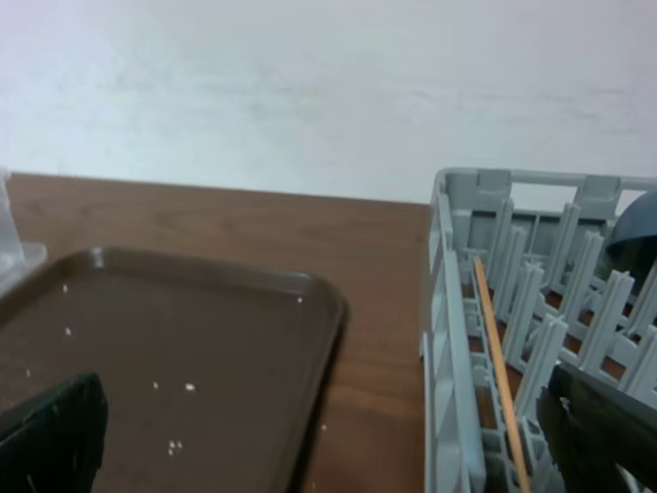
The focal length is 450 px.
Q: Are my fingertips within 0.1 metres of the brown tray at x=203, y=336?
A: No.
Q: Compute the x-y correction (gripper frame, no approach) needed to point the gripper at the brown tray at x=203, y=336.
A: 0.095 metres to the left / 0.151 metres down.
